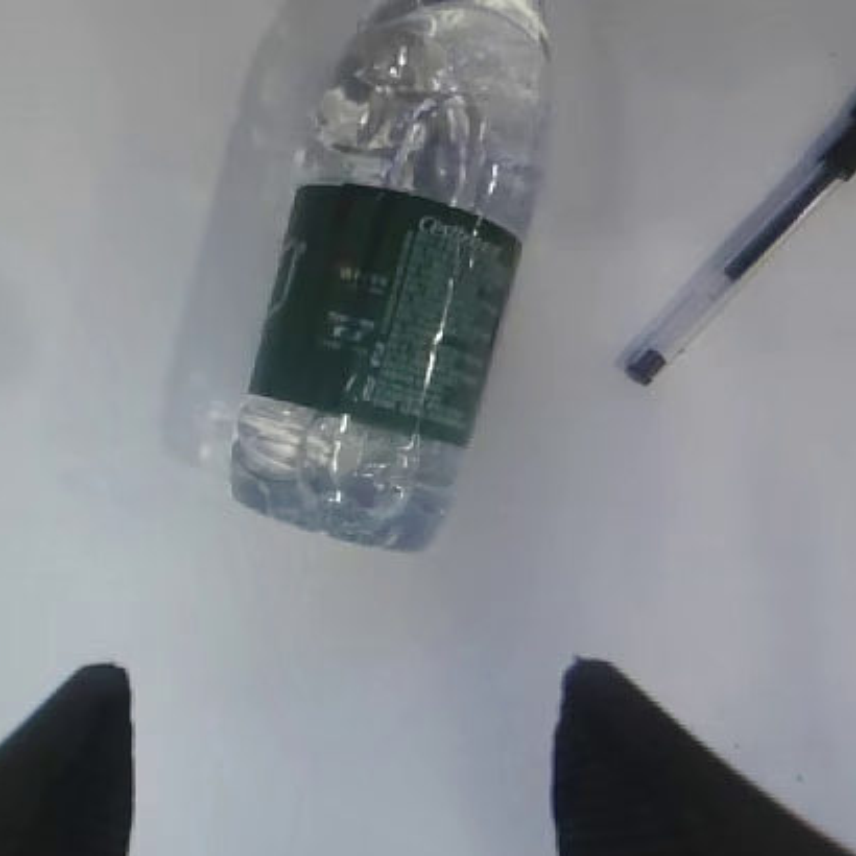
1. How far must I push the gripper forward so the fingertips line up with the bottle at (387, 314) (cm)?
Roughly 13.5 cm ahead of the tips.
2. How far must I push the gripper forward so the fingertips line up with the pen at (825, 176) (cm)?
Roughly 21.1 cm ahead of the tips.
3. Would the gripper have to move left or right to meet the bottle at (387, 314)?
For the bottle at (387, 314), it's right.
4. Left of the end effector or right of it, where's the pen at (825, 176)?
Right, no doubt.
